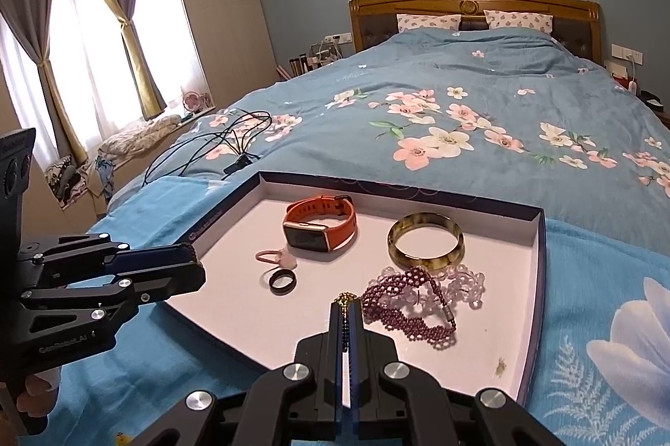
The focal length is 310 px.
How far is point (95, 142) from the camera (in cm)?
175.2
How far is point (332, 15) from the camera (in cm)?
206.1
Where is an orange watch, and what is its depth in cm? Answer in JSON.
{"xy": [305, 235], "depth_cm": 25.7}
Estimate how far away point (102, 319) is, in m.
0.10
